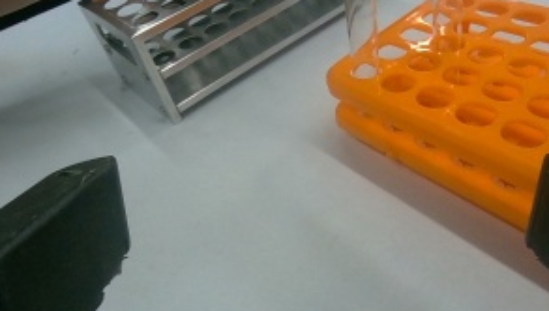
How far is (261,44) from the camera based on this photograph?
33.1cm

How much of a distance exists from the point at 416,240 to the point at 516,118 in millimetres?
73

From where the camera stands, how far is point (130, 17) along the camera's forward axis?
0.923 ft

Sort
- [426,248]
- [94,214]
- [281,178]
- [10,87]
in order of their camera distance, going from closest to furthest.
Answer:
1. [94,214]
2. [426,248]
3. [281,178]
4. [10,87]

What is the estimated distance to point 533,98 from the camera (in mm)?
183

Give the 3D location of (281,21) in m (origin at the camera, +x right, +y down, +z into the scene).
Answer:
(0.007, -0.109, 0.337)

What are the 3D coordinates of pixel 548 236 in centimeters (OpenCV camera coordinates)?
(5.4, 1.6, 7.7)

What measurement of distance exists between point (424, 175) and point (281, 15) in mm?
189

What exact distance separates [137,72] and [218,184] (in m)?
0.11

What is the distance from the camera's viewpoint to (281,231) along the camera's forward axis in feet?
0.72

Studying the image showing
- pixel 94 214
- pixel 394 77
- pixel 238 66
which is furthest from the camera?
pixel 238 66

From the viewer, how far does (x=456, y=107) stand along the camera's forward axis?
189mm

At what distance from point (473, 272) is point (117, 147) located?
0.820 ft

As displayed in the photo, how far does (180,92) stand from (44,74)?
0.20 meters

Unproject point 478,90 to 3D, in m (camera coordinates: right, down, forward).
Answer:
(0.099, -0.031, 0.194)

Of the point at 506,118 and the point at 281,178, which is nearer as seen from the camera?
the point at 506,118

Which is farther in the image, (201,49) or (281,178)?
(201,49)

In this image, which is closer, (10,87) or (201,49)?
(201,49)

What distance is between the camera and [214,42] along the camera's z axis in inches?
11.75

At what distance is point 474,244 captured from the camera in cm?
18.9

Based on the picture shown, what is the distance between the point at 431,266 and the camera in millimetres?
186

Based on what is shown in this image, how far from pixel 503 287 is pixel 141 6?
0.913ft

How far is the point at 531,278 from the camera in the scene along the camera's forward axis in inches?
6.73
